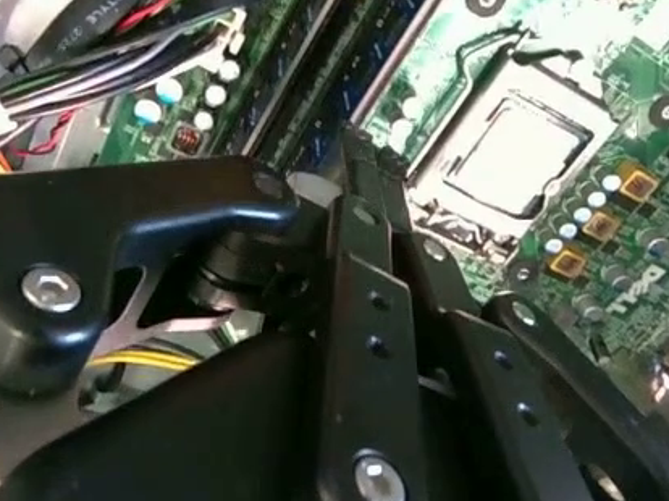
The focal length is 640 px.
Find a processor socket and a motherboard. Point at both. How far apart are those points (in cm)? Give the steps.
Processor socket: pixel (527, 130), depth ≈ 20.1 cm
Motherboard: pixel (584, 42), depth ≈ 19.1 cm
Gap across the image ≈ 2.8 cm
Depth gap = 20.1 − 19.1 = 1.0 cm
Distance = √(gap across the image² + depth gap²) = √(2.8² + 1.0²) = 3.0 cm
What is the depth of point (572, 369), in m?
0.109
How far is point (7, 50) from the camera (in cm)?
13.3
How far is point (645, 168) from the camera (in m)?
0.213
